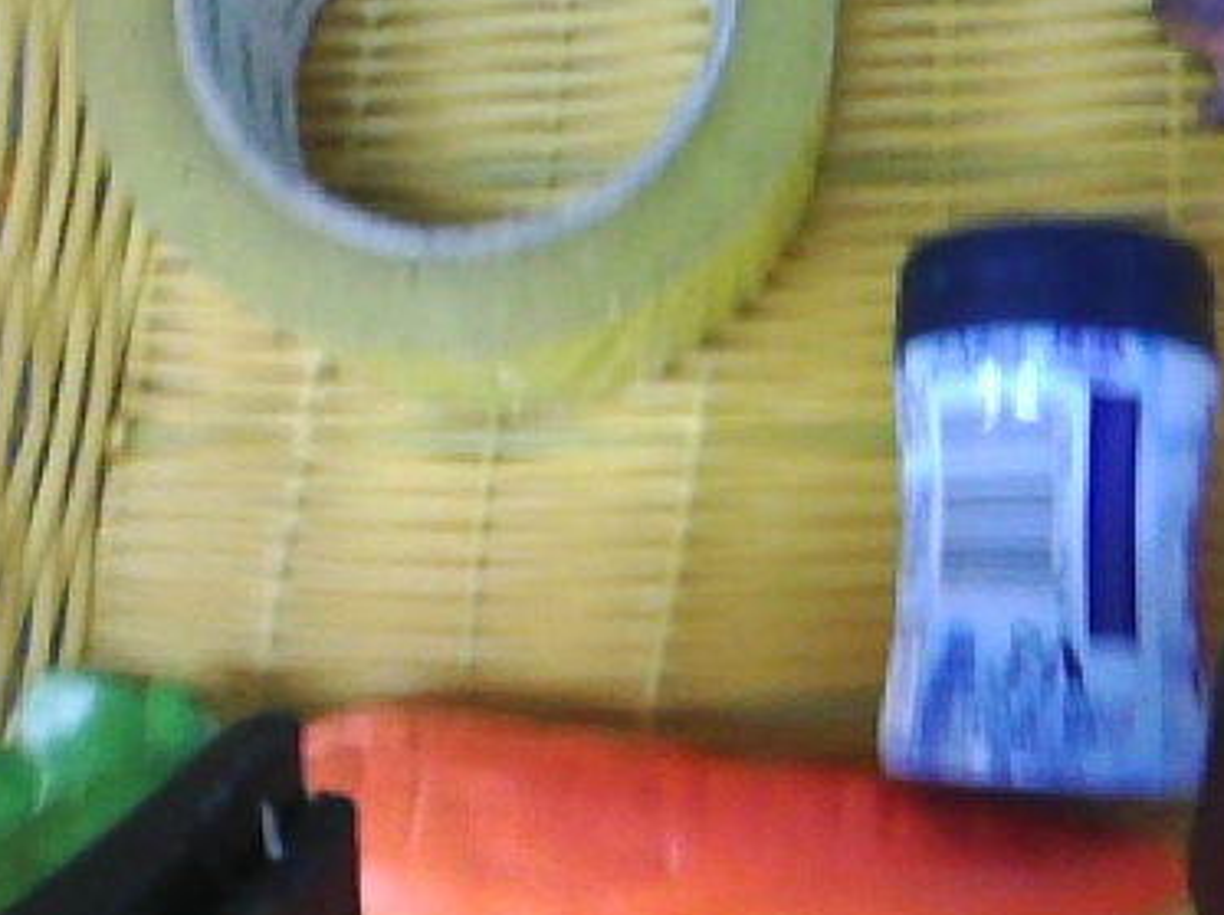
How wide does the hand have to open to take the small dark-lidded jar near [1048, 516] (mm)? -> 43 mm.
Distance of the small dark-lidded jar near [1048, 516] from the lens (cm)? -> 22.4 cm.
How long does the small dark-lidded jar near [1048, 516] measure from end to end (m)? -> 0.080 m.
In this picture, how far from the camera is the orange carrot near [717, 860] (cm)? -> 22.7 cm.
